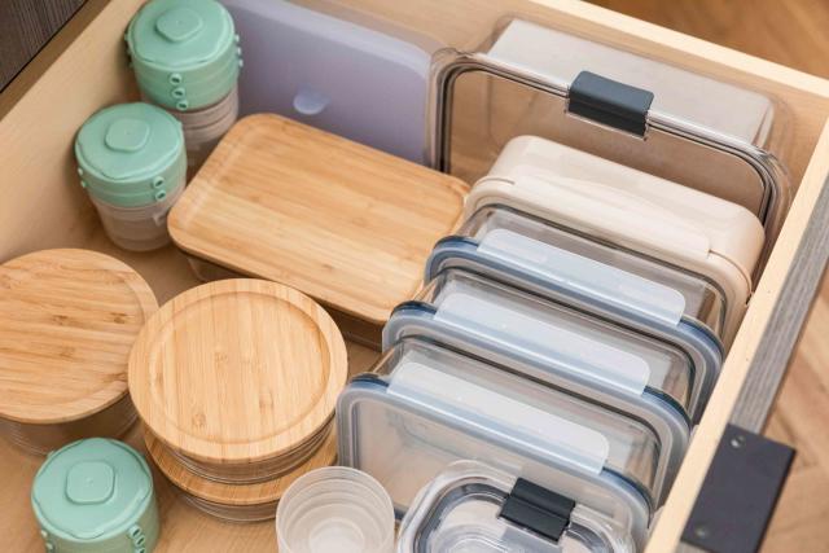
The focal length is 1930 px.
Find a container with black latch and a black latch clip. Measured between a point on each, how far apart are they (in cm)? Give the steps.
Container with black latch: at (610, 114), depth: about 115.5 cm
Black latch clip: at (610, 102), depth: about 114.7 cm
Gap in the image plane: about 0.6 cm
Depth gap = 115.5 - 114.7 = 0.8 cm
Straight-line distance = sqrt(gap in the image plane^2 + depth gap^2) = sqrt(0.6^2 + 0.8^2) = 1.0 cm
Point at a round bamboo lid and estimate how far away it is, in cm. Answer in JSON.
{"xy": [238, 372], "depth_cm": 113.6}
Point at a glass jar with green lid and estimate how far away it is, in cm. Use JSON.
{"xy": [132, 171], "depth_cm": 118.5}
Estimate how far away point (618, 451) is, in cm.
105.0
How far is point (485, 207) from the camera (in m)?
1.143
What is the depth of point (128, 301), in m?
1.175
